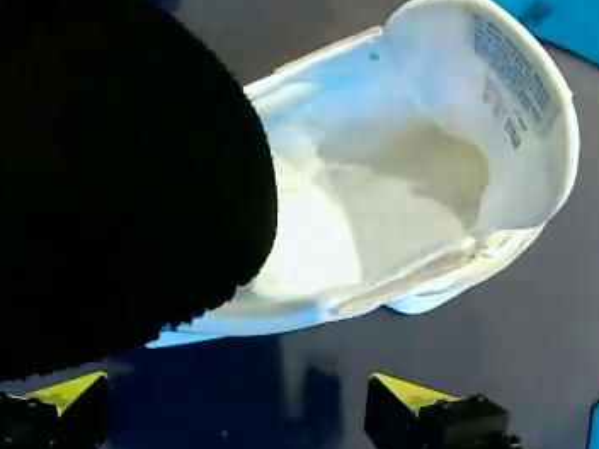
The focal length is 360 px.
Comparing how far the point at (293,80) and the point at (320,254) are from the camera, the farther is the point at (320,254).
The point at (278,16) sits ten inches from the camera.
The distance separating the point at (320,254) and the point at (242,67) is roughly five inches.
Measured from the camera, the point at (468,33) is three inches away.
